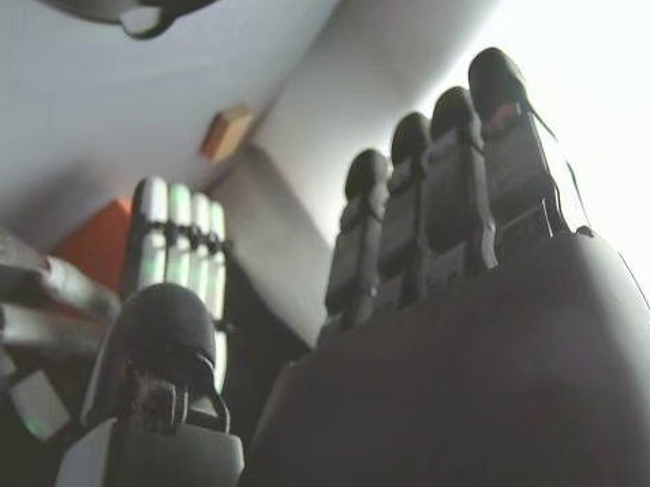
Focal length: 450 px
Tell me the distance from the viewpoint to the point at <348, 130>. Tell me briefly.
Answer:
Roughly 43.8 cm.
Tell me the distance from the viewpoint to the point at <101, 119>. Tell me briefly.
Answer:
Roughly 29.7 cm.
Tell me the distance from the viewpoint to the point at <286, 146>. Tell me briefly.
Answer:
Roughly 48.0 cm.
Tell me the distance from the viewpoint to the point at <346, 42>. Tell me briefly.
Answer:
Roughly 38.8 cm.
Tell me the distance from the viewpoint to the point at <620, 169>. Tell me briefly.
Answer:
Roughly 36.0 cm.
